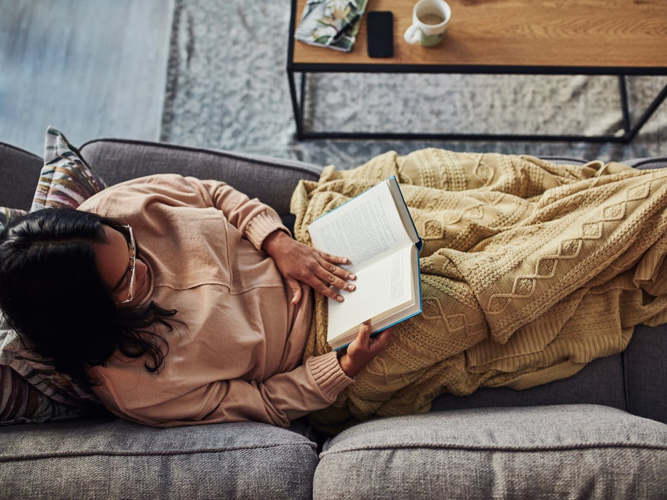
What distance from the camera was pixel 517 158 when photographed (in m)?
1.39

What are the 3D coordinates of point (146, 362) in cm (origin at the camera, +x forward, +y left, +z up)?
(106, 37, -22)

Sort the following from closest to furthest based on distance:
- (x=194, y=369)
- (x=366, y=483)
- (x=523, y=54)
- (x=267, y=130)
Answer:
(x=366, y=483) → (x=194, y=369) → (x=523, y=54) → (x=267, y=130)

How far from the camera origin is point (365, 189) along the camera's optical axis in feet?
4.62

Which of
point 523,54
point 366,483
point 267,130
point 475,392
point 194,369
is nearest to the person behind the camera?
point 366,483

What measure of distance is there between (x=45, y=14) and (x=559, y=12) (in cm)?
209

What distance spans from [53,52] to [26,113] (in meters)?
0.31

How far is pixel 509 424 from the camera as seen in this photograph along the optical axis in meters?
1.05

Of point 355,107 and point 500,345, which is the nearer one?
point 500,345

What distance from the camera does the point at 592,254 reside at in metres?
1.15

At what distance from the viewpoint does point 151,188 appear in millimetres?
1248

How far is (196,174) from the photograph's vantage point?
4.87 feet

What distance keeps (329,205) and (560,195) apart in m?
0.56

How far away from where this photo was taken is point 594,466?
90 cm

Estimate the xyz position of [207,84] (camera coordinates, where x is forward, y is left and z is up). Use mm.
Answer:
(2130, 508, 668)

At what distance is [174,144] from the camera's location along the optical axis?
148 cm

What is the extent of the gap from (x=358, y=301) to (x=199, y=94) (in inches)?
53.0

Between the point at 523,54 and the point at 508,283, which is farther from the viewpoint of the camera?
the point at 523,54

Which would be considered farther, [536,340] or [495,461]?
[536,340]

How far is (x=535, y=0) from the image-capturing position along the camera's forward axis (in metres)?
1.69

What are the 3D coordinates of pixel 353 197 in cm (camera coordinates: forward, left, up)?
(136, -5, 14)

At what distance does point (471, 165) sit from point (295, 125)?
885mm

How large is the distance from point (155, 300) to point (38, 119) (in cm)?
144
